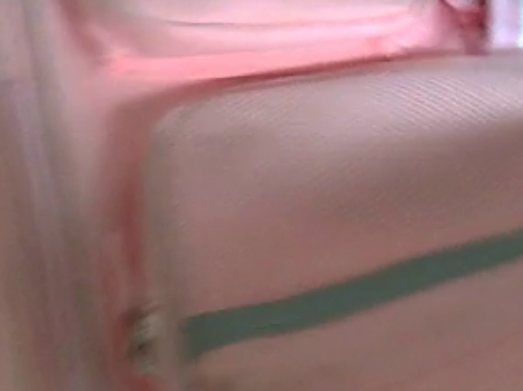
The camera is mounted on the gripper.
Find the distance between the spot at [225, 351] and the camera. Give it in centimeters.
15.0 cm.
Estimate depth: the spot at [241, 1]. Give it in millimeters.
Close to 206 mm.
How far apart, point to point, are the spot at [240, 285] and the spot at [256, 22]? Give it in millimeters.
~83 mm
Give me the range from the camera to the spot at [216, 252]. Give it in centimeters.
I'd say 16.1 cm.
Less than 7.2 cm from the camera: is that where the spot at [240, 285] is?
no
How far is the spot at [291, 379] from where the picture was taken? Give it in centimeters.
I'd say 15.2 cm.
